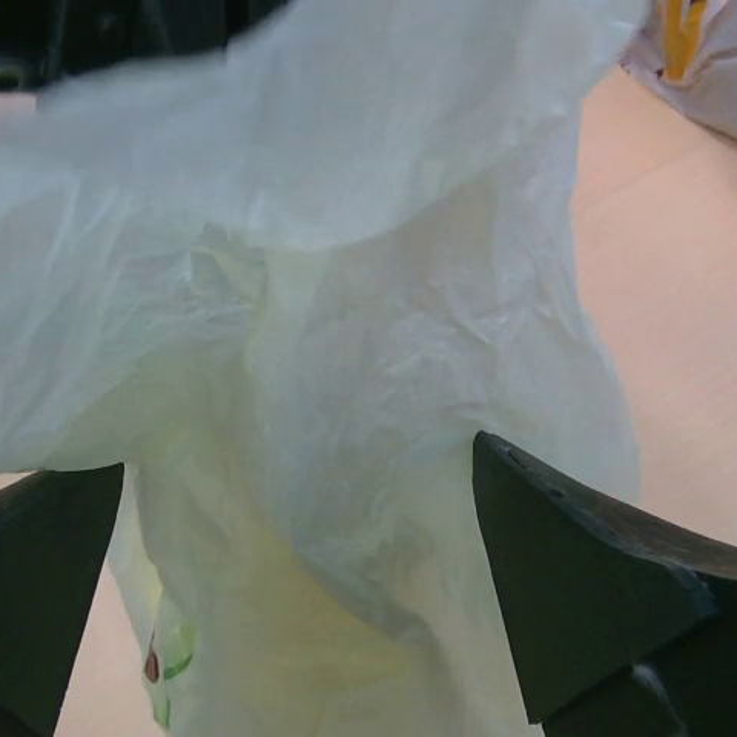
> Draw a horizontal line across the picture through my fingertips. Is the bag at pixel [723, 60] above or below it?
Above.
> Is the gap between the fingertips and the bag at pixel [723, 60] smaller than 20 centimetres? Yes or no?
No.
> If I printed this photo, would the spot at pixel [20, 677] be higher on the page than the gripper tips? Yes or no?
No.
